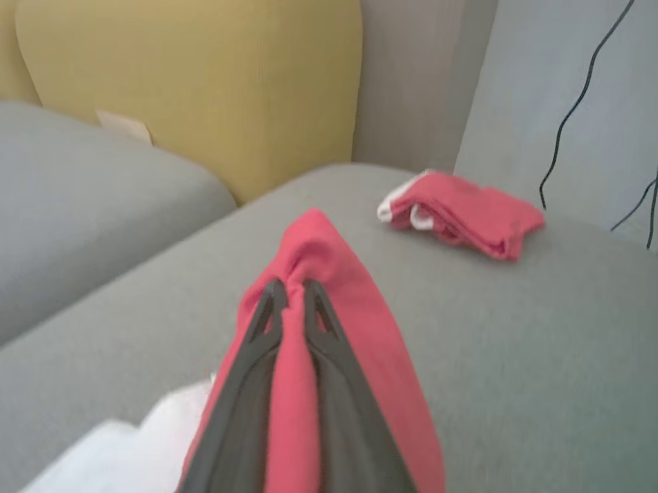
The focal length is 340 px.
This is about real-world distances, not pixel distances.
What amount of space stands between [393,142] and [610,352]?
2.019ft

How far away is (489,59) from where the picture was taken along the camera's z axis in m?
0.843

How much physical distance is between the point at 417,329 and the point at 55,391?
26.8 centimetres

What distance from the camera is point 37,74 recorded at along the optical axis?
1008mm

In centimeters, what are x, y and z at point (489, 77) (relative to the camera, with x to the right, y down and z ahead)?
(38.8, -41.1, 86.1)

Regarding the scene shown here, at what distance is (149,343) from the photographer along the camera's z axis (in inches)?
9.42

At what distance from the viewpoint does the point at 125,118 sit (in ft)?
2.595

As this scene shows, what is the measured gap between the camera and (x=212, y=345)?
0.786 feet

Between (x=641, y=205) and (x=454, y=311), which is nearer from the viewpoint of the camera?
(x=454, y=311)

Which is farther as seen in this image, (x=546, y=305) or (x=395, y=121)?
(x=395, y=121)

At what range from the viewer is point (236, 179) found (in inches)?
25.89

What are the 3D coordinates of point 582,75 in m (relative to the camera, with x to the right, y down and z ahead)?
(0.545, -0.368, 0.767)

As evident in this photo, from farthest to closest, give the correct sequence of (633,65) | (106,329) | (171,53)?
1. (633,65)
2. (171,53)
3. (106,329)

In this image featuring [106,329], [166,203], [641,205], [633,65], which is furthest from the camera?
[641,205]

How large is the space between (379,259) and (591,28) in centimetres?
76.7

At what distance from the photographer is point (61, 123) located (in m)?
0.786

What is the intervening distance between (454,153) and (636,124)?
1.209 ft

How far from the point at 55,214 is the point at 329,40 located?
0.528 metres

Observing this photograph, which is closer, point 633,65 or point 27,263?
point 27,263

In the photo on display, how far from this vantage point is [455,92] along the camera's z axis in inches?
29.87

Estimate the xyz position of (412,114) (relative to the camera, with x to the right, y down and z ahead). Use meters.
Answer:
(0.177, -0.283, 0.746)

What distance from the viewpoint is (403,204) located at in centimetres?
36.4

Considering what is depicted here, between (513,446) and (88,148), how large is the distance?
0.802 meters
